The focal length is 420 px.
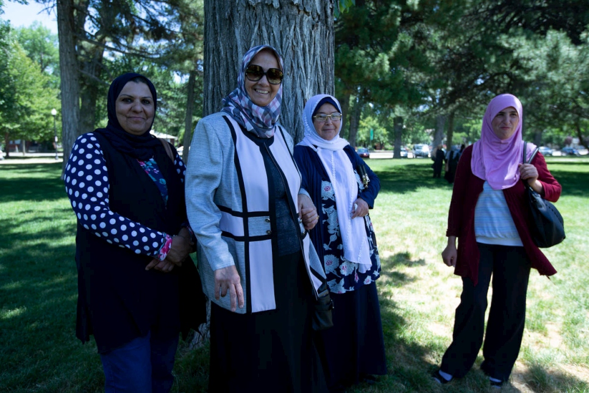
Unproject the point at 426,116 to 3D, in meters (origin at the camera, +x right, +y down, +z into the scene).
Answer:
(5.70, -3.44, 18.19)

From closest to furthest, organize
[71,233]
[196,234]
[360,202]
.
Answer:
[196,234]
[360,202]
[71,233]

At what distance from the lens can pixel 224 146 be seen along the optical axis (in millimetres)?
1869

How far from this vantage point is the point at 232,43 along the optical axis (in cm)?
280

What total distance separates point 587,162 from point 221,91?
38592 millimetres

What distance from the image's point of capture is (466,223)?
9.28 ft

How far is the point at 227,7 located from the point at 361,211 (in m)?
1.60

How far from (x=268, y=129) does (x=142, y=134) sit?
0.62 m

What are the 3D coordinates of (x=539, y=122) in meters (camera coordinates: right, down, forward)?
(10.35, -3.10, 17.77)

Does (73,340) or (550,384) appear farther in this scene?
(73,340)

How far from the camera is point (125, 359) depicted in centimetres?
194

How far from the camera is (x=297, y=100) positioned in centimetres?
291

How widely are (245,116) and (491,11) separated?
17130mm

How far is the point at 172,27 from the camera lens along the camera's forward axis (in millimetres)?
14023

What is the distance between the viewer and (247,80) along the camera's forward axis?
2.00 m

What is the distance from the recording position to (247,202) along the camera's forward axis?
188 centimetres

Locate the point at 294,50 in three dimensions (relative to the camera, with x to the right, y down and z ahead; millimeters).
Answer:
(2, -978, 2820)

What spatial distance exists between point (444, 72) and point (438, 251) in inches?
481

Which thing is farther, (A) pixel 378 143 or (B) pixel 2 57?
(A) pixel 378 143

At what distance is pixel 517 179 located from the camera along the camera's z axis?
2721 millimetres

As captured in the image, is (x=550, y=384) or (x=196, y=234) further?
(x=550, y=384)

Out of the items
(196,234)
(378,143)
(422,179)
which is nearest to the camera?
(196,234)

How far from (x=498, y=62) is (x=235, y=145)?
14998 millimetres
